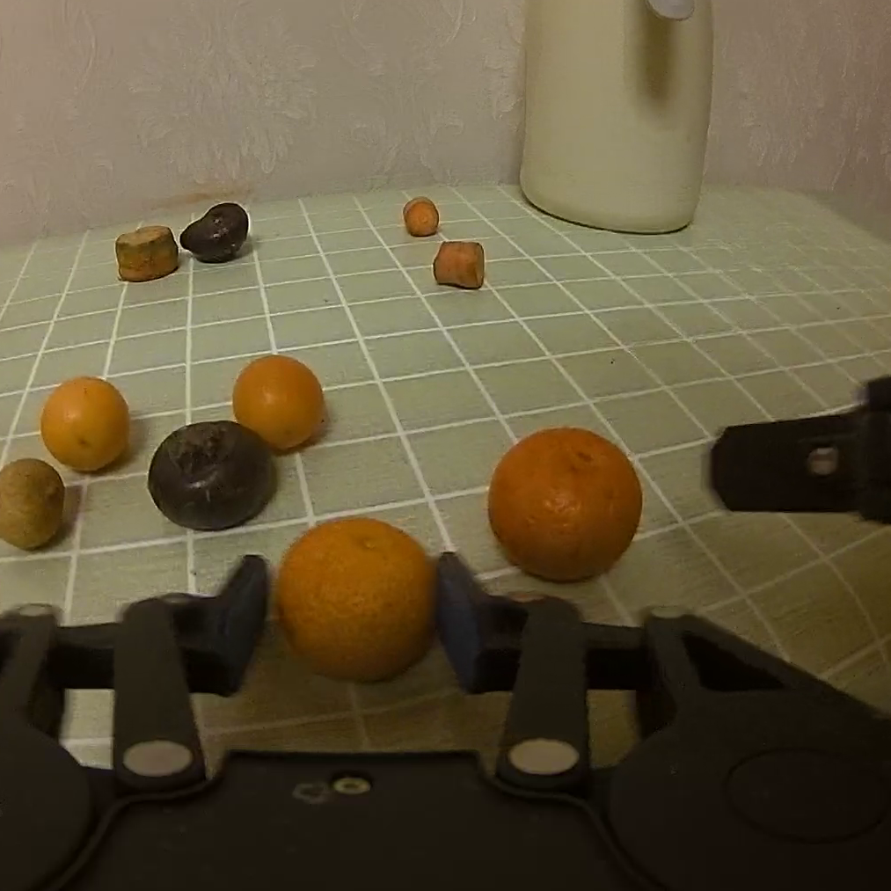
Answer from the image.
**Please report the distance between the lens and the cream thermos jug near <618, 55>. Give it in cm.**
Roughly 32.9 cm from the viewpoint.

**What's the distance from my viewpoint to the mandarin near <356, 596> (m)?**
Close to 0.126 m.

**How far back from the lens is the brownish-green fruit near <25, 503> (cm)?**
17.9 cm or so.

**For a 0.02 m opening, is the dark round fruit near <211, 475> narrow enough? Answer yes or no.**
No

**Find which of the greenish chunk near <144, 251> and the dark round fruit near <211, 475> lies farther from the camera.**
That would be the greenish chunk.

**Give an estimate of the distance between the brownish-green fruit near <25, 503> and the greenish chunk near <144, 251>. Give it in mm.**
They're about 201 mm apart.

